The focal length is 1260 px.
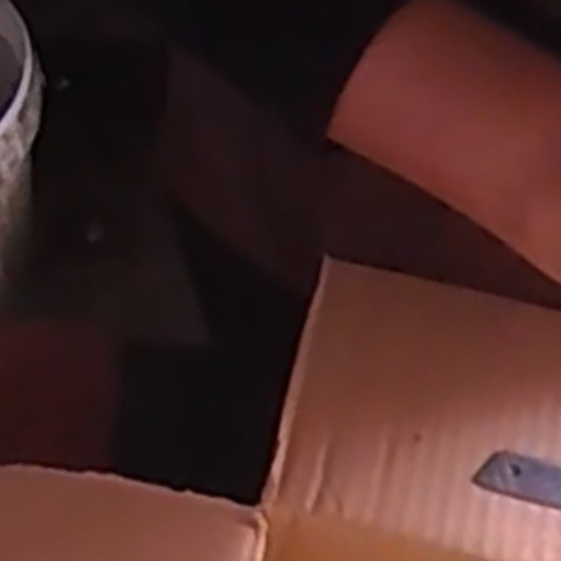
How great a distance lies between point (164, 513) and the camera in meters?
0.48

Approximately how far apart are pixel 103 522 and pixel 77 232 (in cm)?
91.3

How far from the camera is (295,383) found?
1.677 ft

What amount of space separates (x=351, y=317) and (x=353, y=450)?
2.37 inches

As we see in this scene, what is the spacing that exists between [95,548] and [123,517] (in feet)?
0.05

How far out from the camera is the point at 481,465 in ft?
1.62

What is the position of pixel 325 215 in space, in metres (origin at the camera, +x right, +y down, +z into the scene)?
(0.021, -0.030, 0.588)

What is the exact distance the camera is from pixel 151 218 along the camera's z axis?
53.43 inches

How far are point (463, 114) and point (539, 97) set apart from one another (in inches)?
0.92

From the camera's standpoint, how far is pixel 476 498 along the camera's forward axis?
48.9 centimetres

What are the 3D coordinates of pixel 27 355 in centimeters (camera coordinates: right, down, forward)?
(-13.7, 4.0, 67.9)

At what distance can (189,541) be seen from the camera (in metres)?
0.47

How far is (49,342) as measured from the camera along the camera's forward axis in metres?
0.68

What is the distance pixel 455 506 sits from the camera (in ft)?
1.60

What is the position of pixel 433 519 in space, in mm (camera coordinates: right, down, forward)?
(58, 90, 483)

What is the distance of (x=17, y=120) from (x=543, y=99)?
779 mm

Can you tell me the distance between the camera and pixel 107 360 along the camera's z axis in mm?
673
